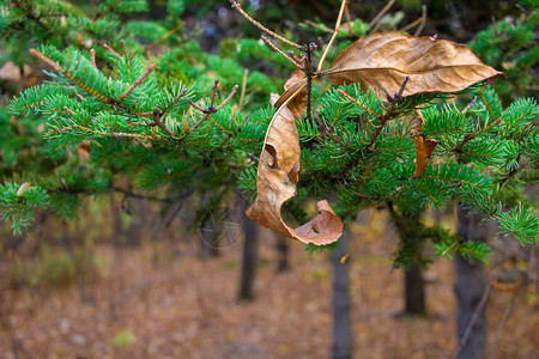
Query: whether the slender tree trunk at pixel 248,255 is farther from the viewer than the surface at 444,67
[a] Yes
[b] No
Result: a
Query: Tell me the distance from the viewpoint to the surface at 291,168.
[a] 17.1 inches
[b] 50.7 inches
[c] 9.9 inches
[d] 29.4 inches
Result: a
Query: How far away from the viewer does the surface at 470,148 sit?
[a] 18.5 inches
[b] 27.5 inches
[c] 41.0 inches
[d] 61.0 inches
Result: a
